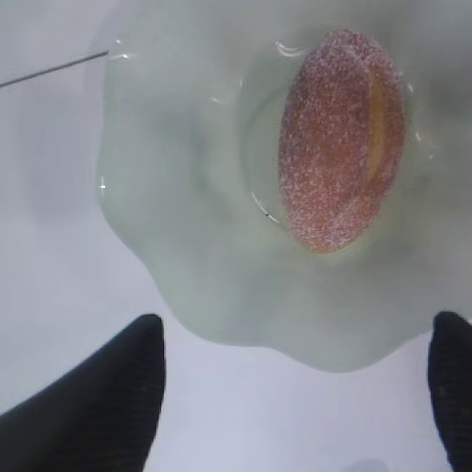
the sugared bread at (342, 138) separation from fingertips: 123 mm
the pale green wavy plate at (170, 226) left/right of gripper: left
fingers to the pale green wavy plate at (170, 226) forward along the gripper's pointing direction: 128 mm
